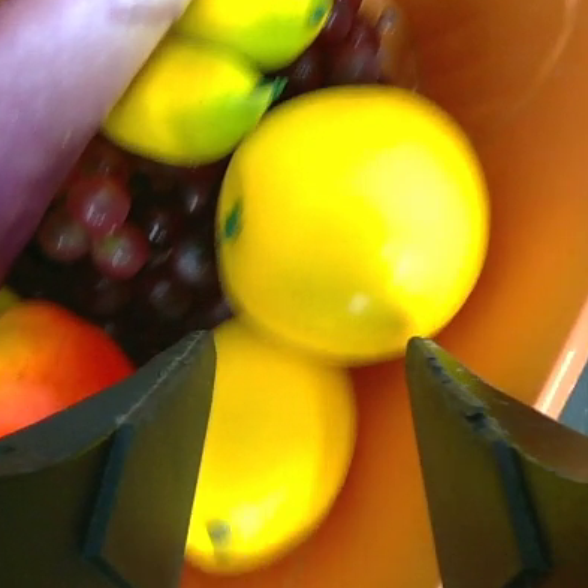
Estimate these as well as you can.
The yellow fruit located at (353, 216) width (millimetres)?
74 mm
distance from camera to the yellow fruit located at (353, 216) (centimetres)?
14.0 cm
